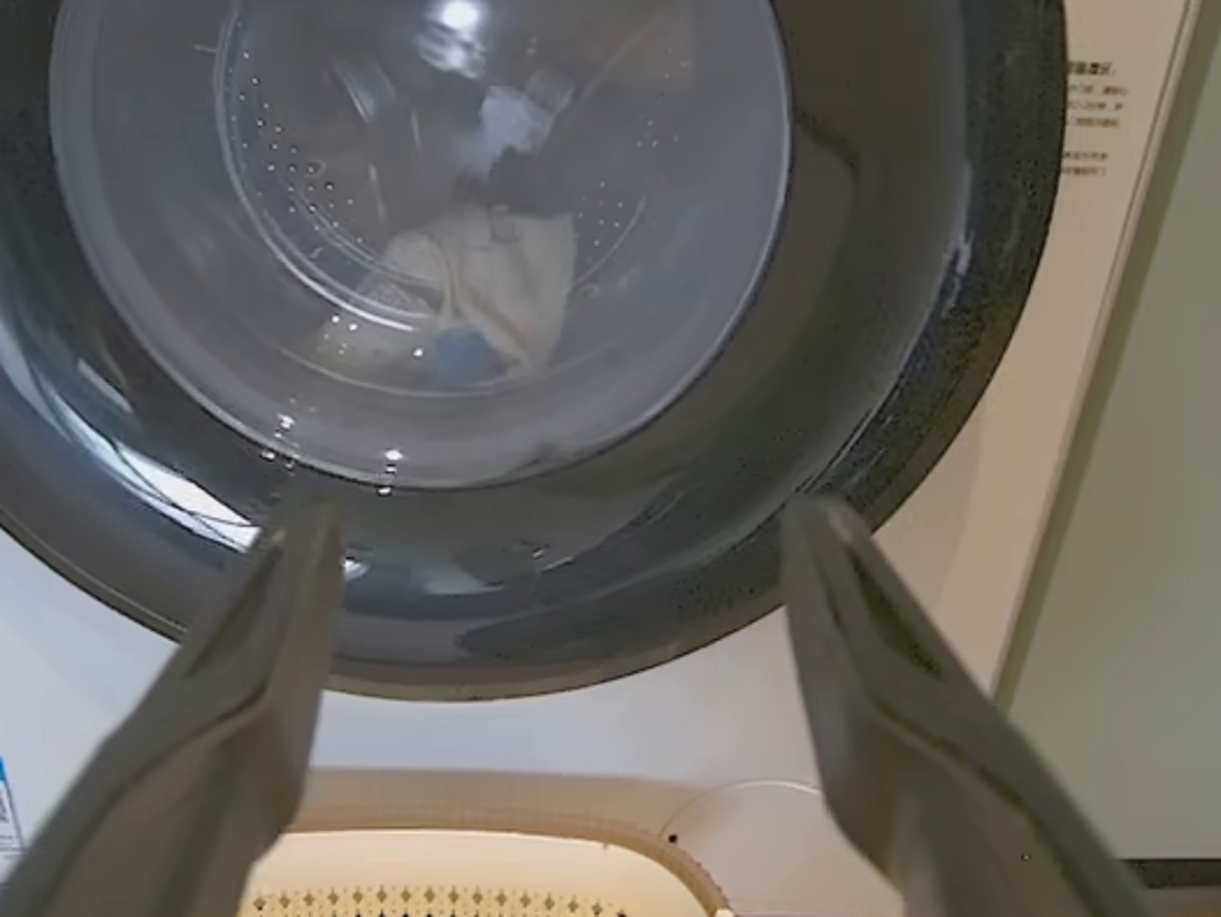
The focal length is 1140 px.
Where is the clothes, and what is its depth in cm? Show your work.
Position in the image: (479, 272)
Edge pixels: (370, 288), (564, 309)
Size in the image = sqrt((564 - 370)^2 + (309 - 288)^2) = 195 px
Actual size: about 8.7 cm
Distance from the camera = focal length * actual size / size in the image = 1140 * 8.7 / 195 = 50.9 cm
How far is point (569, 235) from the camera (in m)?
0.488
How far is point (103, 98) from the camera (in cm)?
45.9
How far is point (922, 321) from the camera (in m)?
0.445
